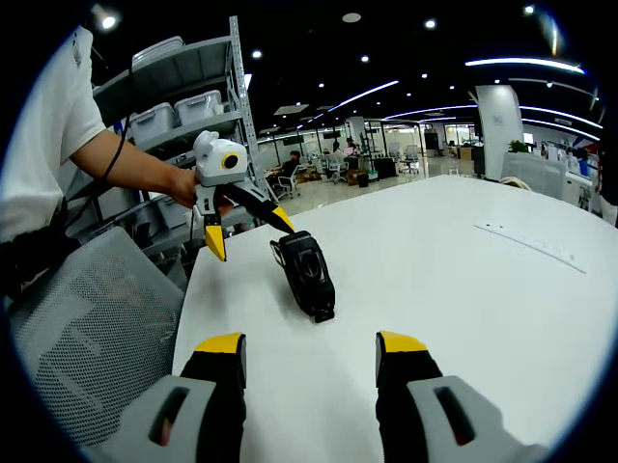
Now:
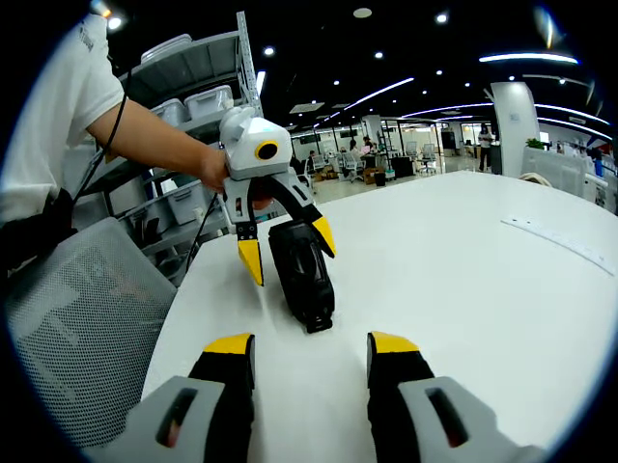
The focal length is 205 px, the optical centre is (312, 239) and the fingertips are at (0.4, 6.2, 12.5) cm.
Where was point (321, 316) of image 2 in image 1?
[325, 309]
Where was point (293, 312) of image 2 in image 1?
[301, 306]
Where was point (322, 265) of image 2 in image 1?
[325, 268]
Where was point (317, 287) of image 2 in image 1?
[320, 286]
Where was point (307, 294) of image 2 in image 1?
[312, 292]
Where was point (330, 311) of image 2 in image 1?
[332, 304]
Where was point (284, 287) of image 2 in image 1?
[292, 287]
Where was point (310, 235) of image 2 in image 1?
[314, 245]
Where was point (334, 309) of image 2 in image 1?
[335, 303]
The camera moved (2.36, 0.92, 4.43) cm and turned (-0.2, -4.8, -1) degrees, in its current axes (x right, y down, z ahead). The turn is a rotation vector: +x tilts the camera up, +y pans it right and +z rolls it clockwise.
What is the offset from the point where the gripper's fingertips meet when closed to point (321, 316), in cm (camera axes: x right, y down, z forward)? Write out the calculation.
In image 1: (325, 309)
Lens distortion: small
Without the rotation = (325, 309) rotated by (0.2, 4.8, 1) degrees = (341, 309)
Disparity in x = 341 − 321 = 20 px
Pixels from centre = 341 − 312 = 29 px
Depth = (focal length × move right − pixels from centre × move ahead) / disparity = (205 × 2.36 − 29 × 4.43) / 20 = (483.8 − 128.47) / 20 = 355.33 / 20 = 17.8 cm
Right of the camera ≈ 0.8 cm
Down from the camera ≈ 7.1 cm
Offset = (right, down, depth) − fingertips = (0.8, 7.1, 17.8) − (0.4, 6.2, 12.5) = (0.4, 0.9, 5.3) cm
Between the fingers? no
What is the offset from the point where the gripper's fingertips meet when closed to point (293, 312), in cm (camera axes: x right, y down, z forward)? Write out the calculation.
In image 1: (301, 306)
Lens distortion: small
Without the rotation = (301, 306) rotated by (0.2, 4.8, 1) degrees = (317, 305)
Disparity in x = 317 − 293 = 24 px
Pixels from centre = 317 − 312 = 5 px
Depth = (focal length × move right − pixels from centre × move ahead) / disparity = (205 × 2.36 − 5 × 4.43) / 24 = (483.8 − 22.15) / 24 = 461.65 / 24 = 19.2 cm
Right of the camera ≈ -1.9 cm
Down from the camera ≈ 7.1 cm
Offset = (right, down, depth) − fingertips = (-1.9, 7.1, 19.2) − (0.4, 6.2, 12.5) = (-2.3, 0.9, 6.7) cm
Between the fingers? no
